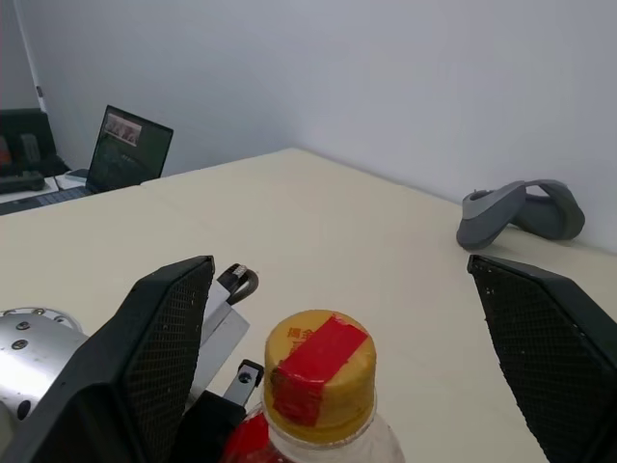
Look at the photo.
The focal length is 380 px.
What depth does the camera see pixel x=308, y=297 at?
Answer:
41.2 centimeters
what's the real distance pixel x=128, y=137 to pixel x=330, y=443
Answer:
97.3 centimeters
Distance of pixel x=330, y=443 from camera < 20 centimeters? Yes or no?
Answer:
Yes
